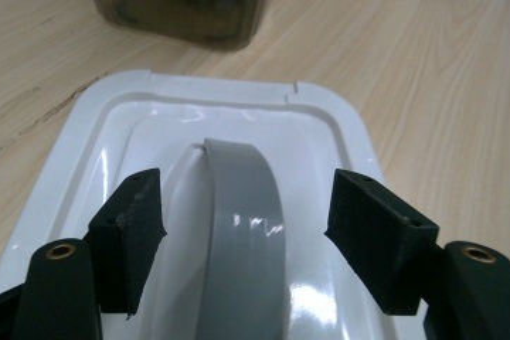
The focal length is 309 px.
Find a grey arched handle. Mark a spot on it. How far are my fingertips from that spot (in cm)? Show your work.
Where the fingertips would meet: at (245, 190), depth ~ 11.4 cm
Grey arched handle: at (241, 227), depth ~ 10.1 cm
Ahead = object depth - fingertip depth = 10.1 - 11.4 = -1.3 cm
Right of the fingertips ~ -0.2 cm
Down from the fingertips ~ 1.1 cm
Straight-line distance = sqrt(ahead**2 + right**2 + down**2) = sqrt((-1.3)**2 + (-0.2)**2 + 1.1**2) = 1.7 cm
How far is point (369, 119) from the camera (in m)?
0.199
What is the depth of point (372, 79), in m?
0.222
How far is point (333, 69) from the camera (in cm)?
22.6
